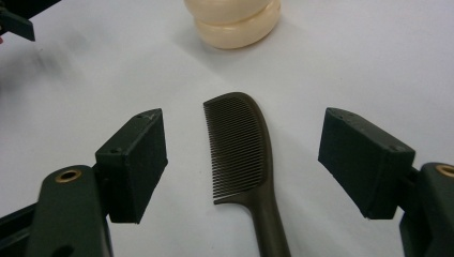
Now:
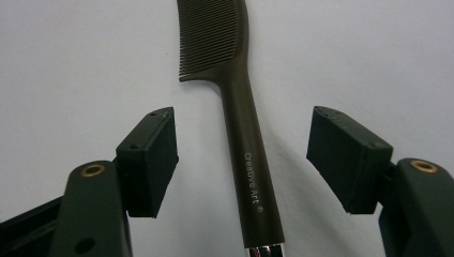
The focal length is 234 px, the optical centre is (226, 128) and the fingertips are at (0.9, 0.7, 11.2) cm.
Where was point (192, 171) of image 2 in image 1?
out of view
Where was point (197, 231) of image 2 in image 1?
out of view
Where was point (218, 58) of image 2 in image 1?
[247, 185]
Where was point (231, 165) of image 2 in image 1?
out of view
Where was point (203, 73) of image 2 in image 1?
[235, 198]
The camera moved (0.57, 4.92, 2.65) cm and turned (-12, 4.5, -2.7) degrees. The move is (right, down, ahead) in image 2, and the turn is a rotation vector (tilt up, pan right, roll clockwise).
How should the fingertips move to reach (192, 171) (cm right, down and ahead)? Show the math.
In image 1: out of view, so can't triangulate
Depth by eye ≈ 13.5 cm
Right of the camera = (x − centre x) × depth ÷ focal length = (192 − 226) × 13.5 ÷ 234 = -2.0 cm
Down from the camera = (y − centre y) × depth ÷ focal length = (171 − 128) × 13.5 ÷ 234 = 2.5 cm
From the fingertips = (right, down, depth) − fingertips = (-2.0, 2.5, 13.5) − (0.9, 0.7, 11.2) = (-2.9, 1.8, 2.3) cm
Is that point where the fingertips would close? no
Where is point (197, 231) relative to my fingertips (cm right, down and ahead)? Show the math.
In image 1: out of view, so can't triangulate
Depth by eye ≈ 12.2 cm
Right of the camera = (x − centre x) × depth ÷ focal length = (197 − 226) × 12.2 ÷ 234 = -1.5 cm
Down from the camera = (y − centre y) × depth ÷ focal length = (231 − 128) × 12.2 ÷ 234 = 5.4 cm
From the fingertips = (right, down, depth) − fingertips = (-1.5, 5.4, 12.2) − (0.9, 0.7, 11.2) = (-2.4, 4.7, 1.0) cm
Is that point where the fingertips would close? no
